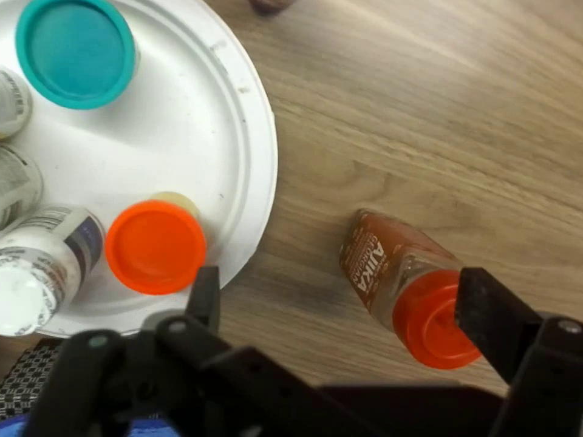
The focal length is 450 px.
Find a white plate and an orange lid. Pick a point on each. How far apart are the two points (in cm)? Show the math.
White plate: at (179, 138), depth: about 26.4 cm
Orange lid: at (155, 240), depth: about 22.8 cm
Difference across the image: about 5.9 cm
Depth difference = 26.4 - 22.8 = 3.6 cm
Distance = sqrt(difference across the image^2 + depth difference^2) = sqrt(5.9^2 + 3.6^2) = 6.9 cm
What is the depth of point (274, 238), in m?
0.291
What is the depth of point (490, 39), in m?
0.263
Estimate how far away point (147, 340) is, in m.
0.116
